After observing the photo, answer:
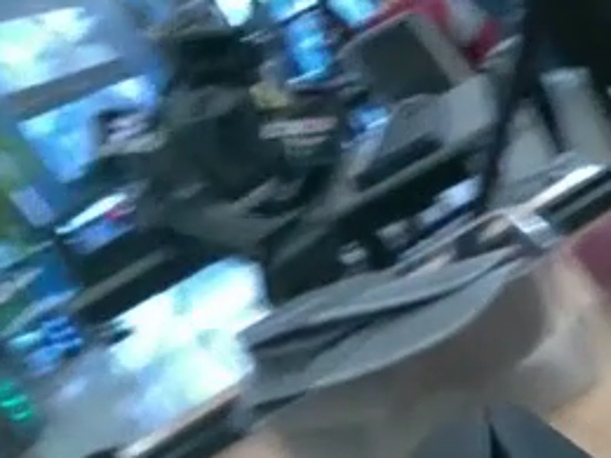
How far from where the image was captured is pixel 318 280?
736mm

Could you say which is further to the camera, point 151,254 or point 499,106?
point 151,254

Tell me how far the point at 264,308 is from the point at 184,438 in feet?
0.622

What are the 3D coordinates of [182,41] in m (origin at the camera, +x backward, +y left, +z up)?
(-0.637, 0.095, 0.148)

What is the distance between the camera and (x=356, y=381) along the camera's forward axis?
1.529 ft

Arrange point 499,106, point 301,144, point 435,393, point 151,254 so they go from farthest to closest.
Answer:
point 151,254
point 499,106
point 301,144
point 435,393

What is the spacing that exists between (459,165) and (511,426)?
1.120 m

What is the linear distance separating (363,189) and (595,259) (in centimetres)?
64.3

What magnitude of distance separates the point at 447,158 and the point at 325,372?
76.2 cm

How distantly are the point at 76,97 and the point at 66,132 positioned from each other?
108mm

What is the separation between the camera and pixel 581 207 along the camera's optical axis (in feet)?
2.518

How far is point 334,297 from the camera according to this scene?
523 millimetres

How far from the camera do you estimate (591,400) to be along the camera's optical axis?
476 mm

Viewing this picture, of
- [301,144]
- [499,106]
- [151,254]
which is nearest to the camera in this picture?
[301,144]

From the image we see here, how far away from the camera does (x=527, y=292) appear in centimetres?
47.5

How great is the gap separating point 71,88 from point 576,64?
3.548 feet

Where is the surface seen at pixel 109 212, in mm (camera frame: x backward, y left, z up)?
(-1453, 351, 26)

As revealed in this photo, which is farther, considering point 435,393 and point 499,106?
point 499,106

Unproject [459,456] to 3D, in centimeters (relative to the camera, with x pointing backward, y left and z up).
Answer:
(-8.2, -1.7, -2.5)

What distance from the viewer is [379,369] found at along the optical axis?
1.491ft

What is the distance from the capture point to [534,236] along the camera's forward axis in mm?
507

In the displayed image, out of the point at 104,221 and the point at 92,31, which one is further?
the point at 92,31

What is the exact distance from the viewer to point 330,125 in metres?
0.620
